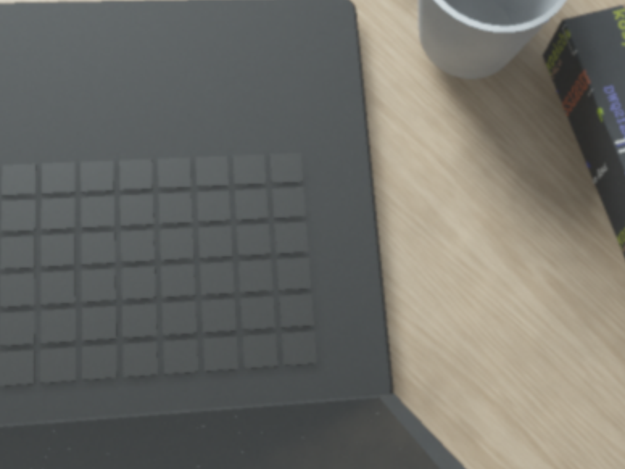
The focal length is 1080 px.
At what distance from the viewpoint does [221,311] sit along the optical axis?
1.750 feet

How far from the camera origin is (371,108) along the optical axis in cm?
58.7

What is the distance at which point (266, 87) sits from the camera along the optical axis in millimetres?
574

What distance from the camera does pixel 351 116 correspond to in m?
0.571

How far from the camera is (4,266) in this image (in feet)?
1.755

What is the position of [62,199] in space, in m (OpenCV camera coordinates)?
(-0.124, -0.018, 0.547)

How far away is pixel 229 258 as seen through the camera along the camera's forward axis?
21.39 inches

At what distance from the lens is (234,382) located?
524mm

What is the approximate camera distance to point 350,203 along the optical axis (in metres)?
0.556

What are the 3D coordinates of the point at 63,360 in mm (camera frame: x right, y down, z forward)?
(-117, 59, 522)

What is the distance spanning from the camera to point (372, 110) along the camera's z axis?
1.924 feet
